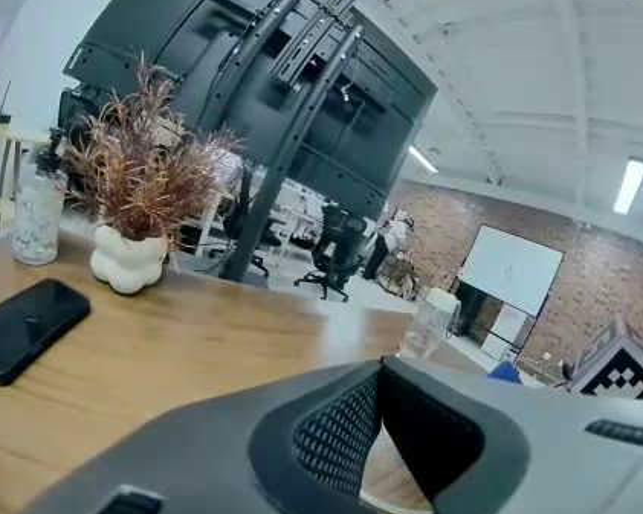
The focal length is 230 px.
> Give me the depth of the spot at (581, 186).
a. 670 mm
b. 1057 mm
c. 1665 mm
c
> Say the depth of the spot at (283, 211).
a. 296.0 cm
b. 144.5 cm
a
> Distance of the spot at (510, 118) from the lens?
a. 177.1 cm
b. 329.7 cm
a
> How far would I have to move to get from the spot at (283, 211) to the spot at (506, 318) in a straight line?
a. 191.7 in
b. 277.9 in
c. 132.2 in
c
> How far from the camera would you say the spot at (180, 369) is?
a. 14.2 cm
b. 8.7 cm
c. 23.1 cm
c
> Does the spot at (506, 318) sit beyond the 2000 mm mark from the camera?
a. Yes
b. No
a
